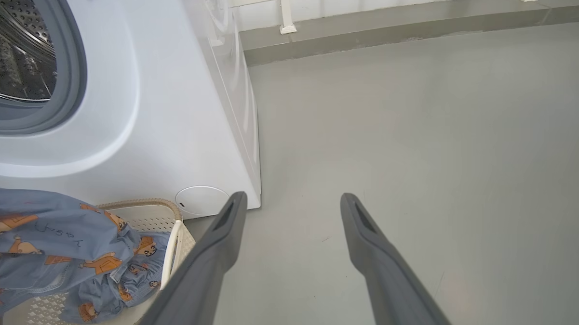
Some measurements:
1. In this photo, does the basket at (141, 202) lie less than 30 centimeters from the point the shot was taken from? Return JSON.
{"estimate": false}
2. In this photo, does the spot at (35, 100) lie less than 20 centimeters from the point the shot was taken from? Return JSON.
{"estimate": false}
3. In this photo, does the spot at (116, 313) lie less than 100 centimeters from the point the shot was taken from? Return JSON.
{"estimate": true}
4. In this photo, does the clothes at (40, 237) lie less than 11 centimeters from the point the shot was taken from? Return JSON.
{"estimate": false}
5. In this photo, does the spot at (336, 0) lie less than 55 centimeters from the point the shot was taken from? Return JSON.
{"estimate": false}
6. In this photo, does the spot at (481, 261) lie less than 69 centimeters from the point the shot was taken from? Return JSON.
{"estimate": true}
